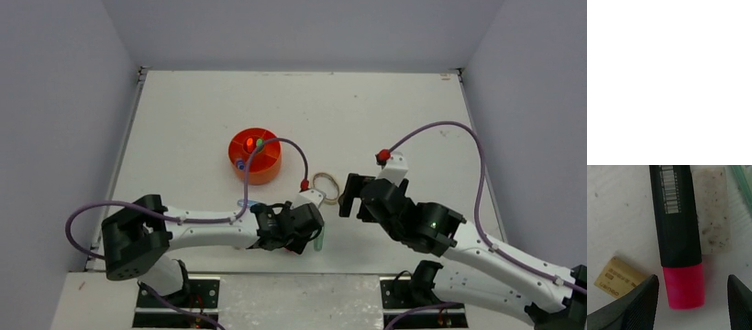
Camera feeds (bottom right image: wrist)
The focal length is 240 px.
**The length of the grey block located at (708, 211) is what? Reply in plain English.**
I make the grey block located at (708, 211) about 5.4 cm.

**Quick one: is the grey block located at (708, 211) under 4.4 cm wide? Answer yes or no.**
yes

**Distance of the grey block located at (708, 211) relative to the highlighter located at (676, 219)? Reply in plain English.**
Close to 2.2 cm.

